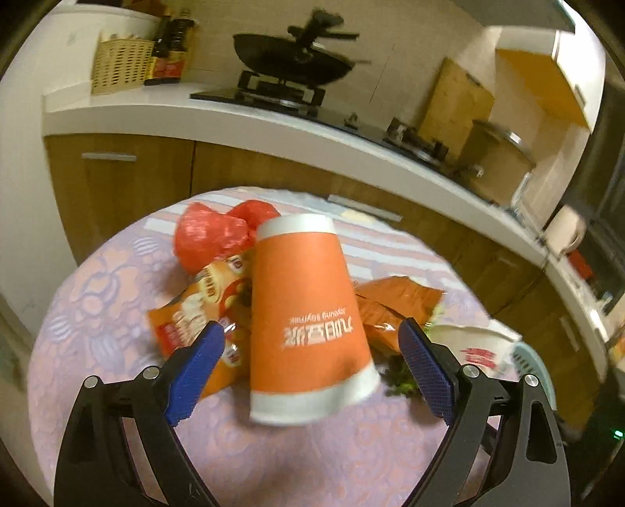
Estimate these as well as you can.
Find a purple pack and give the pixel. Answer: I can't see the purple pack here.
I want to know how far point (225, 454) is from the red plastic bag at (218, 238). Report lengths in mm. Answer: 148 mm
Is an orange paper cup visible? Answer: yes
